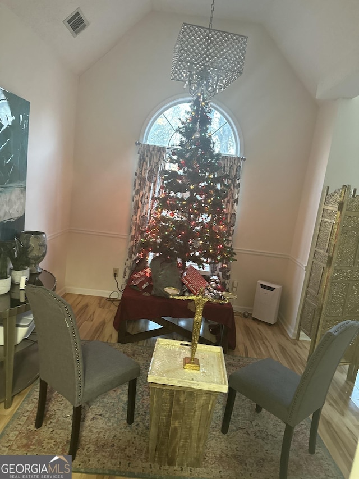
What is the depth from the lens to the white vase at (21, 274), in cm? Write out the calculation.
Edge pixels: (10, 274), (29, 274)
Physical span parallel to the image plane ~ 14.7 cm
Span in the image = 29 - 10 = 19 px
Focal length ~ 330 px
Depth = focal length * physical span / span in the image = 330 * 14.7 / 19 = 255.3 cm
